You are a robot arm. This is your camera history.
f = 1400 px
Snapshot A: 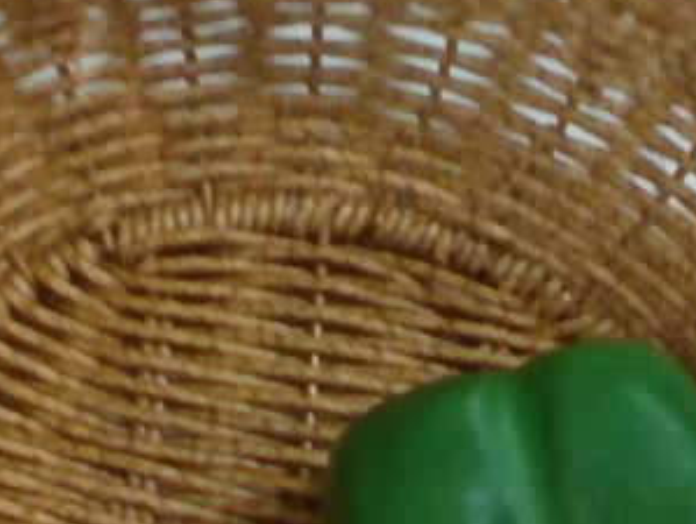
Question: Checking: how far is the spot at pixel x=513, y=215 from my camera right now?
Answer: The estimated depth of the spot at pixel x=513, y=215 from the camera is 24.9 cm.

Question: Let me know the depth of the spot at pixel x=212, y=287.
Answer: As far as I can tell, the spot at pixel x=212, y=287 is 25.0 cm from the camera.

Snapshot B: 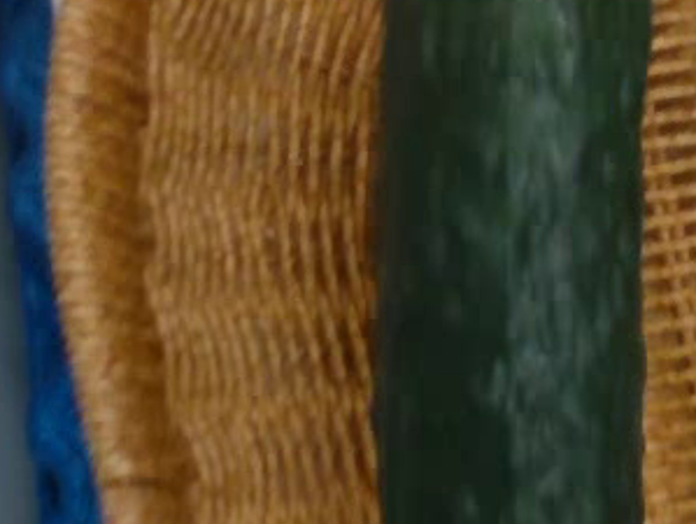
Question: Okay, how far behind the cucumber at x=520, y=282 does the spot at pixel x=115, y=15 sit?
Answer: The distance from the camera to the spot at pixel x=115, y=15 minus the distance to the cucumber at x=520, y=282 comes out to 10.7 cm.

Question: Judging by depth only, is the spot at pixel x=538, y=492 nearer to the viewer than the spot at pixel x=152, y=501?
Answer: yep

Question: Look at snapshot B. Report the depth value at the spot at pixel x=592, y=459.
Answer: Measured from the camera, the spot at pixel x=592, y=459 is 15.2 cm away.

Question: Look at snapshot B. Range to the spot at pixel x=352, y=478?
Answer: The spot at pixel x=352, y=478 is at a depth of 28.6 cm.

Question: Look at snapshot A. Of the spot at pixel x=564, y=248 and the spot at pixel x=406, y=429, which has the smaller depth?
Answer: Between the spot at pixel x=564, y=248 and the spot at pixel x=406, y=429, the lens is nearest to the spot at pixel x=406, y=429.

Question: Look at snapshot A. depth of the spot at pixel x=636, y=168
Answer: The spot at pixel x=636, y=168 appears at a camera distance of 23.9 cm.

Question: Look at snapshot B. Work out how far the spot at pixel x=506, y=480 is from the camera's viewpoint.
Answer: Looking through the camera, the spot at pixel x=506, y=480 is about 15.0 cm away.

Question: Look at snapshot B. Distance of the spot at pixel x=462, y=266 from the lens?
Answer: The camera is separated from the spot at pixel x=462, y=266 by 15.3 cm.

